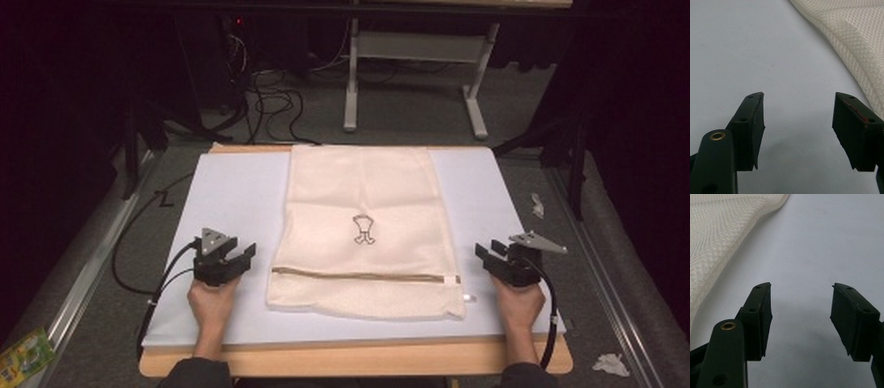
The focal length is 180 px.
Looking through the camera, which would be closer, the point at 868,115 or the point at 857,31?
the point at 868,115

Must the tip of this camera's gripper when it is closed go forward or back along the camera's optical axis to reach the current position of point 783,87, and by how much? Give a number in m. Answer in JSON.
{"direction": "forward", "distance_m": 0.039}

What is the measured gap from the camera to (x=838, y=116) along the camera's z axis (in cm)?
9.6

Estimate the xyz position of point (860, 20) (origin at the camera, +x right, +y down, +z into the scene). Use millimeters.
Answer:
(81, -85, 197)

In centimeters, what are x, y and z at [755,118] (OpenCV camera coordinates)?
(-1.4, 1.0, 7.9)

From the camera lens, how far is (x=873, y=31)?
0.193 meters

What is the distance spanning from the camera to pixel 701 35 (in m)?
0.194

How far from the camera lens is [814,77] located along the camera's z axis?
0.162 m

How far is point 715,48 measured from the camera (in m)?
0.181

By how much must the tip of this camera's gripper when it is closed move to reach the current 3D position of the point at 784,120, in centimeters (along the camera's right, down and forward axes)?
(-0.9, 1.0, 1.8)

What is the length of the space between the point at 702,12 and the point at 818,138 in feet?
0.714

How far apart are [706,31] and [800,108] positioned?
146mm

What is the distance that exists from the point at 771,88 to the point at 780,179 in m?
0.074

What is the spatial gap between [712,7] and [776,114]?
0.629 ft

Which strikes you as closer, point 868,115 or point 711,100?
point 868,115

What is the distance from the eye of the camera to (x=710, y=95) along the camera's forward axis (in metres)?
0.142

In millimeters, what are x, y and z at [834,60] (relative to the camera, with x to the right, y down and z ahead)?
(48, -37, 179)

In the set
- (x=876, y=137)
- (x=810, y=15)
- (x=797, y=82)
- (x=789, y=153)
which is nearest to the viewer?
(x=876, y=137)

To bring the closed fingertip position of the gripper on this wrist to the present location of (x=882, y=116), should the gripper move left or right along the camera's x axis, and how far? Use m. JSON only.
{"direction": "right", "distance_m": 0.067}

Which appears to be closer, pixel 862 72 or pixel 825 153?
pixel 825 153

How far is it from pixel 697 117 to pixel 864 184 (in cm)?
12.2

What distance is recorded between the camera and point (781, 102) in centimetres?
14.2

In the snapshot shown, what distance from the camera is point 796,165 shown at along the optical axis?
0.112 meters

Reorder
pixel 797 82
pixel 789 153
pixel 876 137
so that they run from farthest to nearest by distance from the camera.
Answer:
pixel 797 82 > pixel 789 153 > pixel 876 137

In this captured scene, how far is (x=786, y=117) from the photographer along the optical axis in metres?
0.134

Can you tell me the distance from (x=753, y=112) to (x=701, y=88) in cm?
9.1

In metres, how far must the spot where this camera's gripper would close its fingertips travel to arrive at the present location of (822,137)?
0.030
